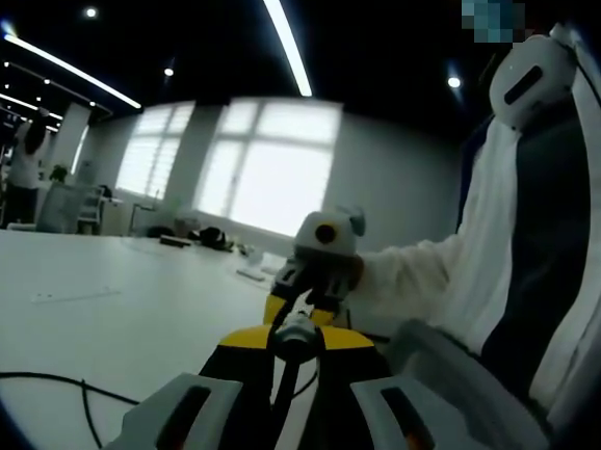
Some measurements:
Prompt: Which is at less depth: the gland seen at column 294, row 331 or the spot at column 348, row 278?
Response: The gland seen at column 294, row 331.

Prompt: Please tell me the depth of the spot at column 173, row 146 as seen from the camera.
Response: 278cm.

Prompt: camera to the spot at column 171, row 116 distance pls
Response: 283cm.

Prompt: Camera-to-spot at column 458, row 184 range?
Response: 214cm.

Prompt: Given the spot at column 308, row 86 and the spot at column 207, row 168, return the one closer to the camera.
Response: The spot at column 308, row 86.

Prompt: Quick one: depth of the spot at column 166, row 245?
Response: 116cm.

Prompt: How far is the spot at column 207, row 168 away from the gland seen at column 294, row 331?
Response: 297cm.

